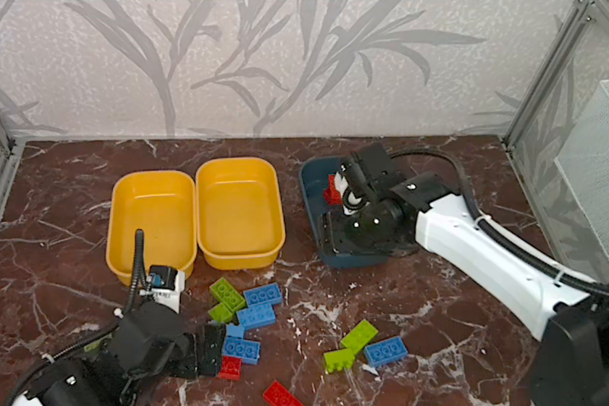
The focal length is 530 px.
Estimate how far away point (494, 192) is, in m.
1.14
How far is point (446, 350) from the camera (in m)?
0.91
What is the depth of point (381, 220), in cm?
65.0
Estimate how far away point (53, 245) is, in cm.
105.7
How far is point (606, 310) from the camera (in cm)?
51.0
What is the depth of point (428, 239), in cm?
61.0
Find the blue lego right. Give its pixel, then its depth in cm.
(384, 351), 89.4 cm
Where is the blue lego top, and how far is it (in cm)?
(264, 294), 95.6 cm
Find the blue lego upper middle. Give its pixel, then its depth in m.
(254, 315), 0.939 m
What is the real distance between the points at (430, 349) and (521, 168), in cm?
56.9
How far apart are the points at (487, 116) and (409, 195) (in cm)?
73.6
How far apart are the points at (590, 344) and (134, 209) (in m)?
0.83
